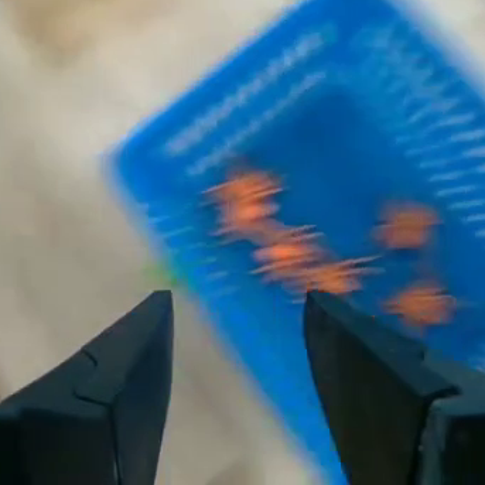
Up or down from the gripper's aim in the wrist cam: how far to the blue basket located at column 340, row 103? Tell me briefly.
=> Around 4 cm up, I think.
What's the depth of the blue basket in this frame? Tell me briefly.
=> Roughly 20 cm.
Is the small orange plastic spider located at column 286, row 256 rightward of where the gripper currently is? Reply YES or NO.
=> YES
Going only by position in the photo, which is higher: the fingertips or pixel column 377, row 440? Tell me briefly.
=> In the photo, the fingertips appear higher than pixel column 377, row 440.
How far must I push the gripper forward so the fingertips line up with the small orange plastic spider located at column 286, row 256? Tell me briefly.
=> 9 cm more.
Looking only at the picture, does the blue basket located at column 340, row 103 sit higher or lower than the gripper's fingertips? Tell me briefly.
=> The blue basket located at column 340, row 103 is higher in the picture.
